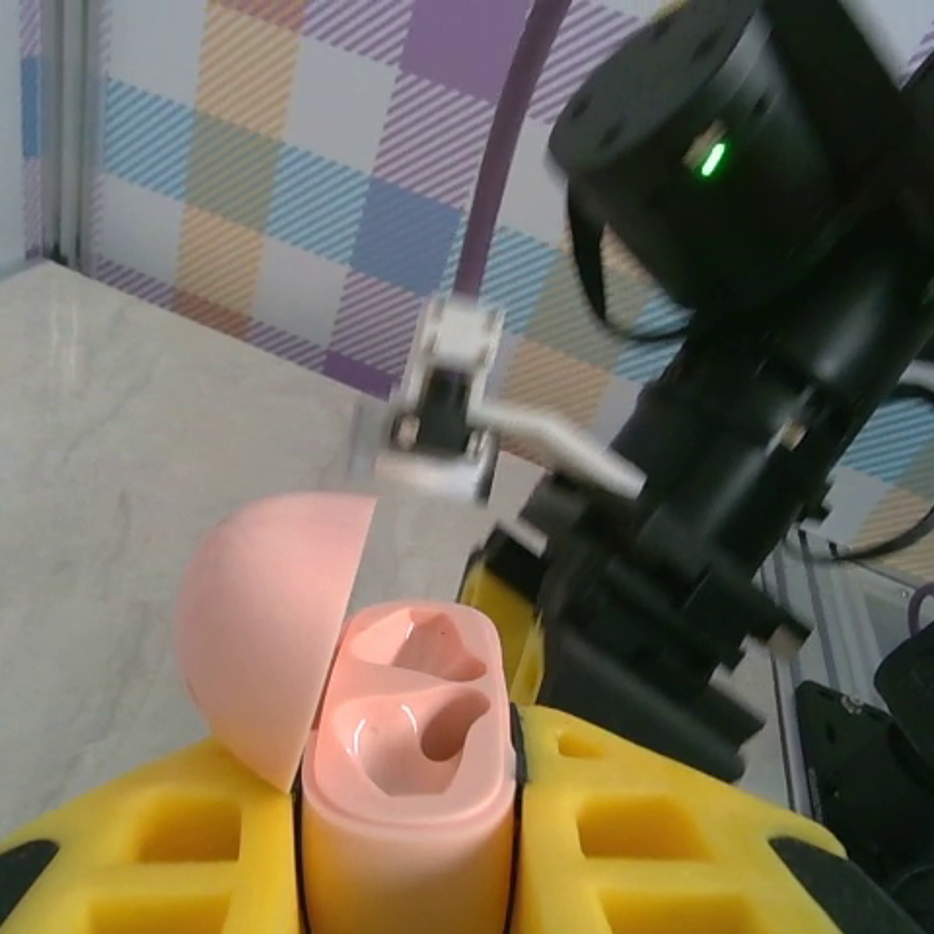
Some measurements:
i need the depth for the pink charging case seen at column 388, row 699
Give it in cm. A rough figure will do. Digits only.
8
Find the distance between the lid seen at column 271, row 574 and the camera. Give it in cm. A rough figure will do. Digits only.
7
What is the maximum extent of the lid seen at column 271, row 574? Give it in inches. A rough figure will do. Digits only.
1
